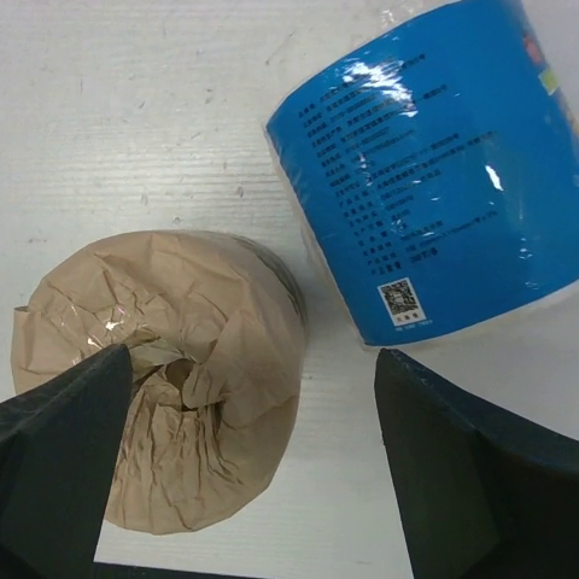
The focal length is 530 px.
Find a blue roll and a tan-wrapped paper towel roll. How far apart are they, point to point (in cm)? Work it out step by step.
Blue roll: pixel (433, 157), depth: about 16.6 cm
Tan-wrapped paper towel roll: pixel (188, 296), depth: about 17.0 cm
Difference across the image: about 9.0 cm
Depth difference = 17.0 - 16.6 = 0.4 cm
Straight-line distance = sqrt(difference across the image^2 + depth difference^2) = sqrt(9.0^2 + 0.4^2) = 9.0 cm
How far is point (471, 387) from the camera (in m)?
0.280
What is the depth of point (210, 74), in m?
0.277
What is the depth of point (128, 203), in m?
0.289
